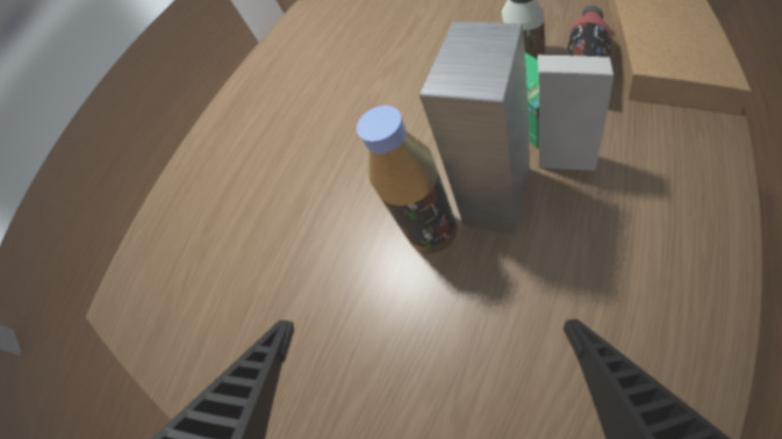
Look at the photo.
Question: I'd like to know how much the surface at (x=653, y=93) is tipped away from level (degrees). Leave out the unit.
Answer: 90

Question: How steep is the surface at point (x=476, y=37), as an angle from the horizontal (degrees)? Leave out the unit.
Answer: 0

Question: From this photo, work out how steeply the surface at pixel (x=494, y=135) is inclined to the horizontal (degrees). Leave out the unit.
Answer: 90

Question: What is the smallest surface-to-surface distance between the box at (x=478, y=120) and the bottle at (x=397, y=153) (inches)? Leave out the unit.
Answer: 0.2

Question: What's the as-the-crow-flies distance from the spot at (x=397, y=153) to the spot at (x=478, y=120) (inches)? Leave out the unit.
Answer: 2.3

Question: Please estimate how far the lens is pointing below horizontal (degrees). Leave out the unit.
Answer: 57

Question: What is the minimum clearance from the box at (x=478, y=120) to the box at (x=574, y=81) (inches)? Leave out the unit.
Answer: 0.4

